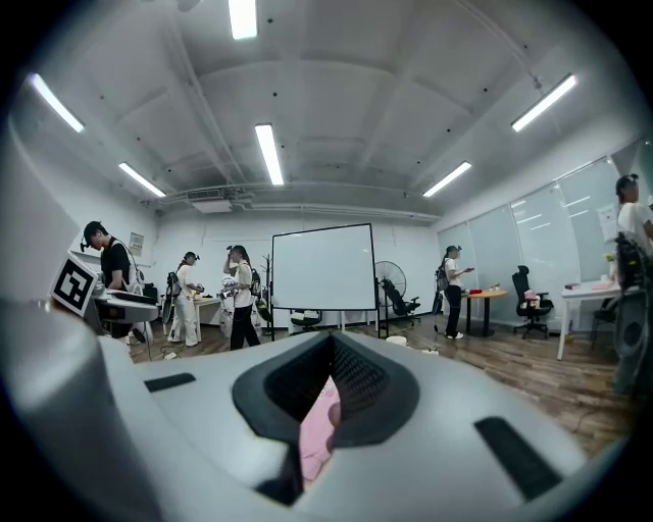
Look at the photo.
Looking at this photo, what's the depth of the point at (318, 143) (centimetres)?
259.1cm

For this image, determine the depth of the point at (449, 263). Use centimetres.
219.2cm

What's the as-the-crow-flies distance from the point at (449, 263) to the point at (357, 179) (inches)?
117.7in

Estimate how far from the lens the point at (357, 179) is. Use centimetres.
381.0cm

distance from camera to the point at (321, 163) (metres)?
3.162m

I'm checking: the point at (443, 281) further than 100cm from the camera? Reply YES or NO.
YES

